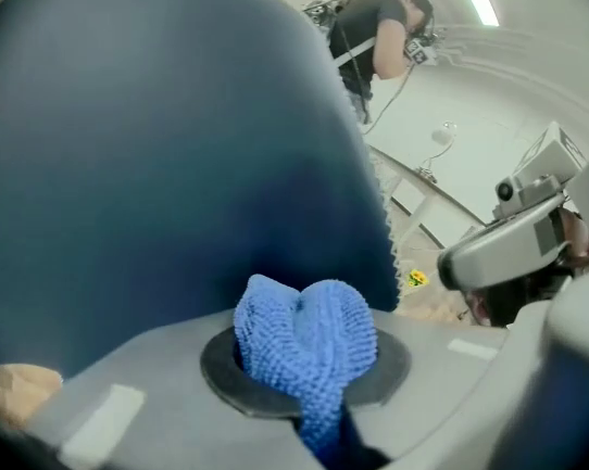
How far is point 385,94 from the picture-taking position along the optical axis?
2.65 metres

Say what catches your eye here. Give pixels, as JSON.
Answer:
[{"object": "cloth", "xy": [310, 333]}]

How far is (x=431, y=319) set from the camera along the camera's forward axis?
3.223 ft

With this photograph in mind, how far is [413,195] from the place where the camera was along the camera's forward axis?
256.4 cm

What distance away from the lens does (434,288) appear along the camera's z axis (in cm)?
128.0

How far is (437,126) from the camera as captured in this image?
193.8 cm

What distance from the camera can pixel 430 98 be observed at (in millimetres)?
1880

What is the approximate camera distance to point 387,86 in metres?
2.56
